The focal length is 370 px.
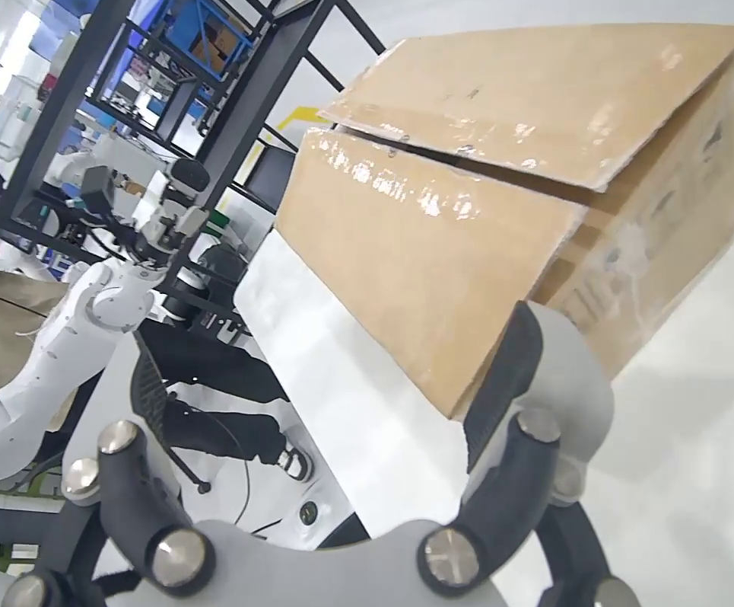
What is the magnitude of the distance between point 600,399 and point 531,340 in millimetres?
18

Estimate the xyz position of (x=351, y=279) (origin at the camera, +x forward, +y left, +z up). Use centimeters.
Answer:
(28.7, 1.4, 1.5)

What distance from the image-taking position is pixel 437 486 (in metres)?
0.363

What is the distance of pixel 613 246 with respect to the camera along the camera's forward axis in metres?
0.188

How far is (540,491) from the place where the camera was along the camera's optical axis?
0.223ft

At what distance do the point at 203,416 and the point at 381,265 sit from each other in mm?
856

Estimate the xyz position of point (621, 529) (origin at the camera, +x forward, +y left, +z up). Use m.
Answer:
(0.265, -0.179, -0.160)

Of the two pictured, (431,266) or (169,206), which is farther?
(169,206)

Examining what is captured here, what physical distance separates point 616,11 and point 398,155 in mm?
1339

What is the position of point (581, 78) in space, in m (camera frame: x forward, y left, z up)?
(0.209, -0.125, 0.129)

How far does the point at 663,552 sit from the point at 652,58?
0.992ft

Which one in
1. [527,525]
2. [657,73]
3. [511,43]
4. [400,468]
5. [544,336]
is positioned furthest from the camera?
[400,468]

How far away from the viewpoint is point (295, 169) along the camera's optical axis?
0.395 m

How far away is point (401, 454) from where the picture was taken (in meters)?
0.399

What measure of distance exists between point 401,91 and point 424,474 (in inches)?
14.41

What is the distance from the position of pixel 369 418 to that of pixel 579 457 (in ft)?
1.244

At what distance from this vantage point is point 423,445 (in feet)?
1.266

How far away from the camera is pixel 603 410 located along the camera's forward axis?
0.265 feet

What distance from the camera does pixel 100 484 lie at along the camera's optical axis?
0.228 ft

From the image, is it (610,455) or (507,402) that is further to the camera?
(610,455)

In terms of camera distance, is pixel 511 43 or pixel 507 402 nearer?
pixel 507 402

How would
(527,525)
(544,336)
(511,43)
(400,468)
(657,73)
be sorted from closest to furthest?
1. (527,525)
2. (544,336)
3. (657,73)
4. (511,43)
5. (400,468)

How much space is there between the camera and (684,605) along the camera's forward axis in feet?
0.748
